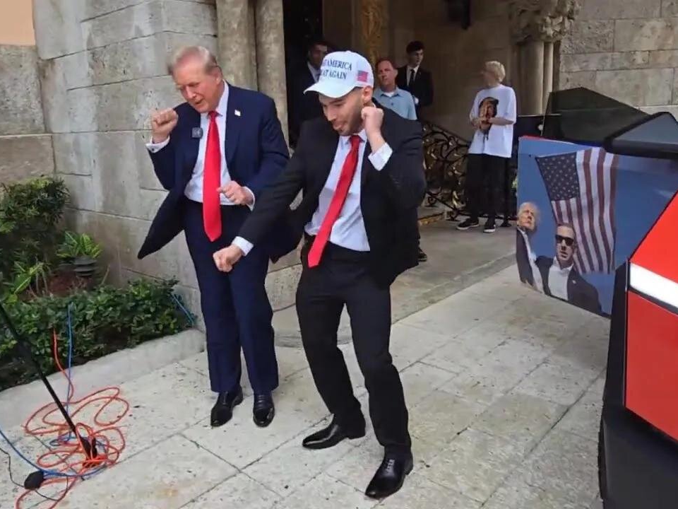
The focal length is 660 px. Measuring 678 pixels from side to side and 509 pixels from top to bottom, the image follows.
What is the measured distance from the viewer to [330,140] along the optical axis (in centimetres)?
264

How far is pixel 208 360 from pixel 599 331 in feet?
8.69

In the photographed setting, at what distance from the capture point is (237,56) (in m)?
4.22

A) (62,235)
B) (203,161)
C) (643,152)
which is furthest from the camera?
(62,235)

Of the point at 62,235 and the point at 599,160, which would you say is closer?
the point at 599,160

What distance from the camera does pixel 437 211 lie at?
338 inches

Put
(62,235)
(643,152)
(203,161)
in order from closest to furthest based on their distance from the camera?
1. (643,152)
2. (203,161)
3. (62,235)

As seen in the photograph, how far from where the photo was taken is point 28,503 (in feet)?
8.94

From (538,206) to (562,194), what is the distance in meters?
0.20

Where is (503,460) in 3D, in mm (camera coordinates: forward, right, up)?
(2907, 732, -914)

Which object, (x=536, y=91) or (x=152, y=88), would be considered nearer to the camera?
(x=152, y=88)

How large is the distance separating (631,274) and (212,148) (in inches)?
82.8

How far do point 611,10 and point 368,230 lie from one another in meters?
5.65

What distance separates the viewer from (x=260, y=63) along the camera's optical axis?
14.6ft

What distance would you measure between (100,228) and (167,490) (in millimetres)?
2831

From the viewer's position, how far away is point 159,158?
3.18m

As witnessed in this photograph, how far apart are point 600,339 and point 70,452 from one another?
3.26 meters

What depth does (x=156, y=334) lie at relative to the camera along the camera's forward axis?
425 centimetres

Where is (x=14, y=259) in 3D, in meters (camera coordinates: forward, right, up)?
(4.64, -2.28, -0.03)

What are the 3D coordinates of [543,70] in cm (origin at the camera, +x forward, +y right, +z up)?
(894, 280, 251)

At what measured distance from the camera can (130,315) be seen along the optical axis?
4154 mm

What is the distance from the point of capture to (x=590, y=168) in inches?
131

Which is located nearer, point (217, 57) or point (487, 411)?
point (487, 411)
